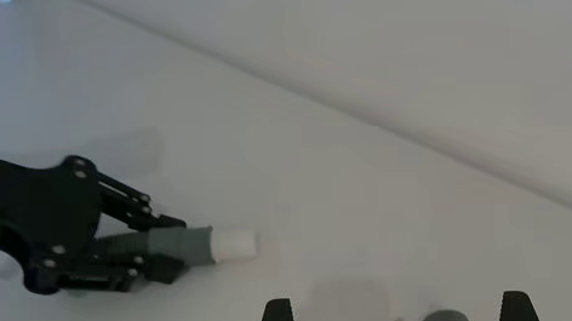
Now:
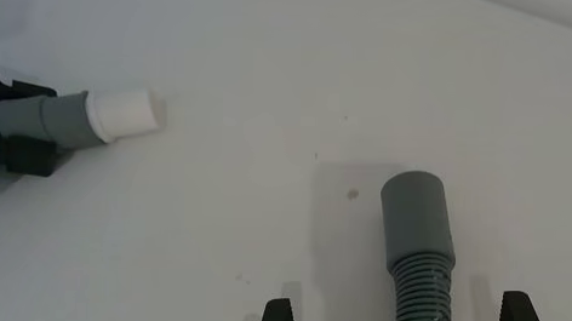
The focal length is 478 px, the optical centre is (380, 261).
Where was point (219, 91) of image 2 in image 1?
[303, 232]
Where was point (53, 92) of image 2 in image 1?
[184, 223]
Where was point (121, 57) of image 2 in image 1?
[231, 198]
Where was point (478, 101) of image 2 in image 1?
[497, 258]
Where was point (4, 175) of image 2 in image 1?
[141, 281]
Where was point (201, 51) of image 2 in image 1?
[291, 200]
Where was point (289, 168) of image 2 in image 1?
[353, 297]
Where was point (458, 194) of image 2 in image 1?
out of view
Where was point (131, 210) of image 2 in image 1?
[231, 317]
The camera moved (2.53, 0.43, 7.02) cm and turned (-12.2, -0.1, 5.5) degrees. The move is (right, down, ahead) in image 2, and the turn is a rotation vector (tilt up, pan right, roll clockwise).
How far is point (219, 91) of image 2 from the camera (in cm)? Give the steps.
Same point in image 1: (303, 232)
Lens distortion: small
Without the rotation = (303, 232) rotated by (12.2, 0.1, -5.5) degrees = (294, 135)
Shift in x = 294 - 219 = 75 px
Pixels from centre = 294 - 380 = -86 px
Depth = (focal length * move right - pixels from centre * move ahead) / shift = (478 * 2.53 - (-86) * 7.02) / 75 = (1209.34 - (-603.72)) / 75 = 1813.06 / 75 = 24.2 cm
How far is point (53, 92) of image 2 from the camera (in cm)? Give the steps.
Same point in image 1: (184, 223)
Lens distortion: small
Without the rotation = (184, 223) rotated by (12.2, 0.1, -5.5) degrees = (170, 137)
Shift in x = 170 - 53 = 117 px
Pixels from centre = 170 - 380 = -210 px
Depth = (focal length * move right - pixels from centre * move ahead) / shift = (478 * 2.53 - (-210) * 7.02) / 117 = (1209.34 - (-1474.2)) / 117 = 2683.54 / 117 = 22.9 cm
